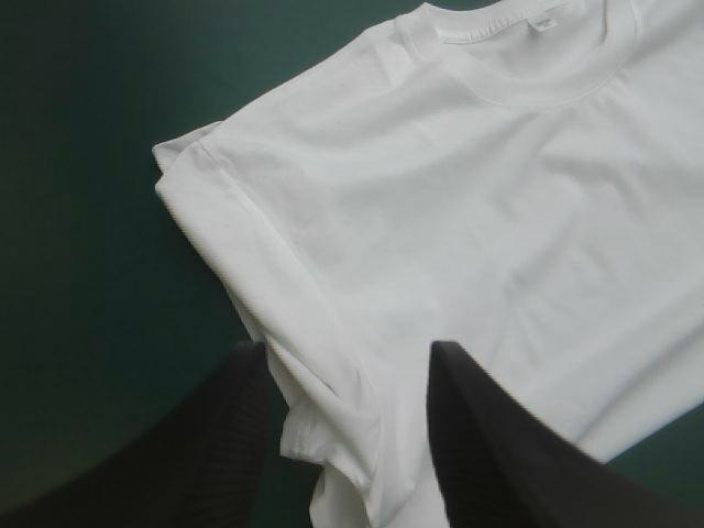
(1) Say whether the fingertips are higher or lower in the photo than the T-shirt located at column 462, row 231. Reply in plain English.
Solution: The fingertips are lower in the photo.
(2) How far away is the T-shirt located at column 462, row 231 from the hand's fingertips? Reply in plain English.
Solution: Approximately 0.24 metres.
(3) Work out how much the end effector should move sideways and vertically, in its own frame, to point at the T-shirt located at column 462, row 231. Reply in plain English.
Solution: Shift 0.07 metres right and 0.05 metres down.
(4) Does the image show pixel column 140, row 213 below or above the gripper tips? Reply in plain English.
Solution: Pixel column 140, row 213 appears above the gripper tips in the image.
